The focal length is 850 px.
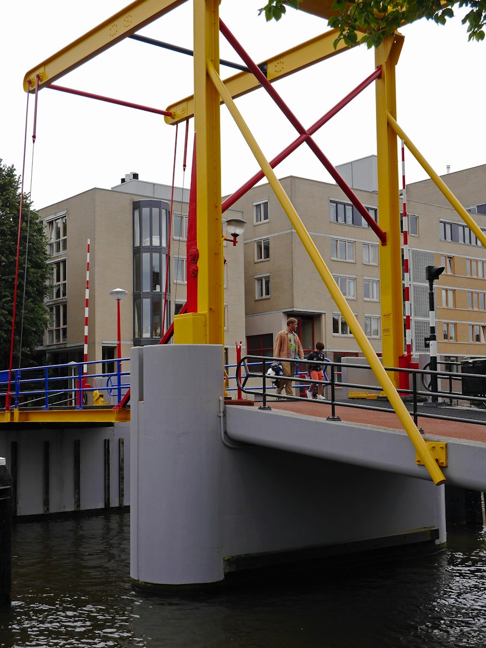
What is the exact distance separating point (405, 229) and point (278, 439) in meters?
4.66

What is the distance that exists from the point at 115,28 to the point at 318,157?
340cm

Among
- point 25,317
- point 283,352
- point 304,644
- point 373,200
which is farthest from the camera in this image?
point 373,200

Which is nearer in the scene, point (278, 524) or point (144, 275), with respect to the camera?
point (278, 524)

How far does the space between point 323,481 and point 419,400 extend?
84.6 inches

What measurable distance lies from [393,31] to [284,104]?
2147 mm

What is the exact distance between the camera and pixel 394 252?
1219 centimetres

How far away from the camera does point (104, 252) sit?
134ft

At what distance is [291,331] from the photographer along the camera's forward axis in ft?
45.7

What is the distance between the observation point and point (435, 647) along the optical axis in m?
8.58

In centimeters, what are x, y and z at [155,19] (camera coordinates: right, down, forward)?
(-120, -417, 1174)

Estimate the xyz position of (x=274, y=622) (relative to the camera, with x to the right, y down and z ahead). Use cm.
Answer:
(35, 331, 936)

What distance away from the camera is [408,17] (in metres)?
9.25

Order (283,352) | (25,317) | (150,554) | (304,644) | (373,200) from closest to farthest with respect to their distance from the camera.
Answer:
(304,644)
(150,554)
(283,352)
(25,317)
(373,200)

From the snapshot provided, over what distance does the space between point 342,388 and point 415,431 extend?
7.01m

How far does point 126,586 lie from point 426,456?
18.0 ft

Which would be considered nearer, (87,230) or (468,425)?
(468,425)

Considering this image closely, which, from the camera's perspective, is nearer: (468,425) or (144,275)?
(468,425)

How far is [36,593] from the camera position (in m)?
11.4

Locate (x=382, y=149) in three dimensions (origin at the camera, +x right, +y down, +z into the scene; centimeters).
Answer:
(199, -249, 1214)

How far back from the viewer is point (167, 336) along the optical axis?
37.5ft

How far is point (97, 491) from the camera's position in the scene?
63.5ft

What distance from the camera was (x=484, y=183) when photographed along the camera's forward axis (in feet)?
201
